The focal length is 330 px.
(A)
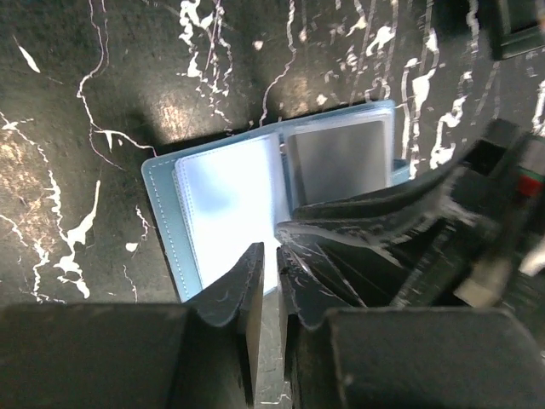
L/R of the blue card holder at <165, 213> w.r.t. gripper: left
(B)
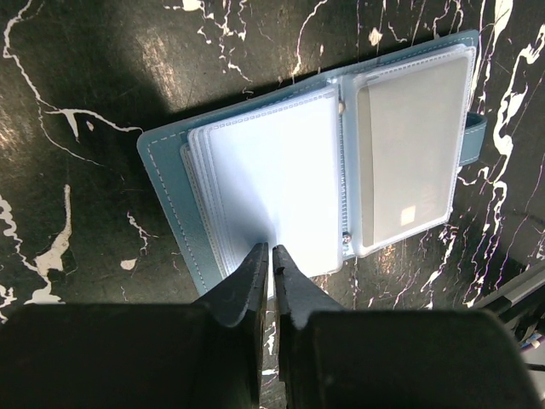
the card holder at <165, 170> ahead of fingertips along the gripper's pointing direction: 0.5 cm
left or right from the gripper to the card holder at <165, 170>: left
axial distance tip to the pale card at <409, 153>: 3.7 cm
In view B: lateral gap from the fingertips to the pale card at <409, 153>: right by 6.5 cm
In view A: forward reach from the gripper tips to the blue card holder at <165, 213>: 3.0 cm
